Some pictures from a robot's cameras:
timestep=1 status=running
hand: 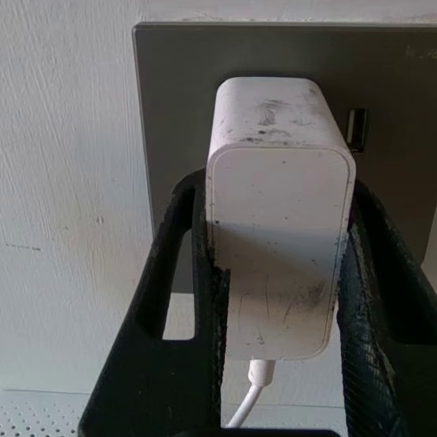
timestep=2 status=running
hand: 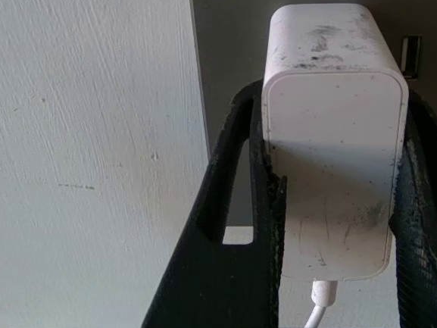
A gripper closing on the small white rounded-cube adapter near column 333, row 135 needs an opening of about 29 millimetres.
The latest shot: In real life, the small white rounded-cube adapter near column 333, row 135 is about 71 millimetres long.
